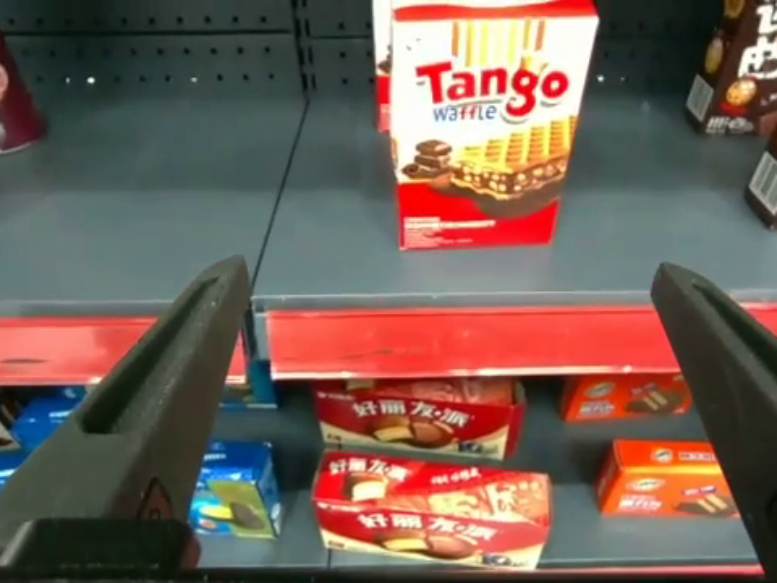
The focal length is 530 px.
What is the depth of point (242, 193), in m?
0.372
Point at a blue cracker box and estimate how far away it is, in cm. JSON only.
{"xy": [233, 509], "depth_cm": 52.4}
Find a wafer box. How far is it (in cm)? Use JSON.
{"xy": [492, 57], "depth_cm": 24.9}
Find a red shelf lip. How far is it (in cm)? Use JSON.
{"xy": [604, 339], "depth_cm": 30.1}
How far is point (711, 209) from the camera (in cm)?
35.7
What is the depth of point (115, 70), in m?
0.465
